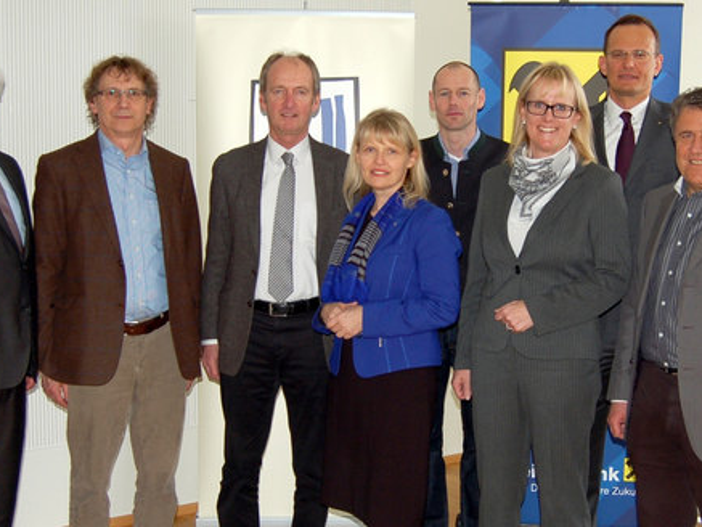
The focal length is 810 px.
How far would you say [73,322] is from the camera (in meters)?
2.71

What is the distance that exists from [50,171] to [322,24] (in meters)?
1.45

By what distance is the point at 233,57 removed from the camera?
3570mm

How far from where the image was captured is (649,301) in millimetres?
2236

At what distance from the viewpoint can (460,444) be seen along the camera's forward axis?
183 inches

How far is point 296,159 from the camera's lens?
9.55 feet

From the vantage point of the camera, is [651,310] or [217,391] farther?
[217,391]

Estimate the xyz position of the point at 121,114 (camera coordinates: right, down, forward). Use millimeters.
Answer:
(-776, -503, 2787)

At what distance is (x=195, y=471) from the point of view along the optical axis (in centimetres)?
403

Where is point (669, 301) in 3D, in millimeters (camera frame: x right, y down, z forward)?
(871, 103, 2160)

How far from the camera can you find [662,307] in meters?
2.18

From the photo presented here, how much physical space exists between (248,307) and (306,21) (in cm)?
148

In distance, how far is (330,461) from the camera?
248 cm

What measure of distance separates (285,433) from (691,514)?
77.9 inches

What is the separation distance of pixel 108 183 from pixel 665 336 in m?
1.86

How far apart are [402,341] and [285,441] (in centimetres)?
156

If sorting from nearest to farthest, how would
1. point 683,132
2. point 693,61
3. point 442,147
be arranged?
point 683,132 < point 442,147 < point 693,61

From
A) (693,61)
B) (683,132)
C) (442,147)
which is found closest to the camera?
(683,132)

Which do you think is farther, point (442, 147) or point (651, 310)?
point (442, 147)

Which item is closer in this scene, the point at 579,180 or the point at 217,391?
the point at 579,180

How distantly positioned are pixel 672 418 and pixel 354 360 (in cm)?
91

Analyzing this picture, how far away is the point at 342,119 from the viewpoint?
3.66 meters

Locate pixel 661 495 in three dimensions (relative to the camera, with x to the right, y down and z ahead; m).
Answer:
(0.87, 0.66, 2.23)
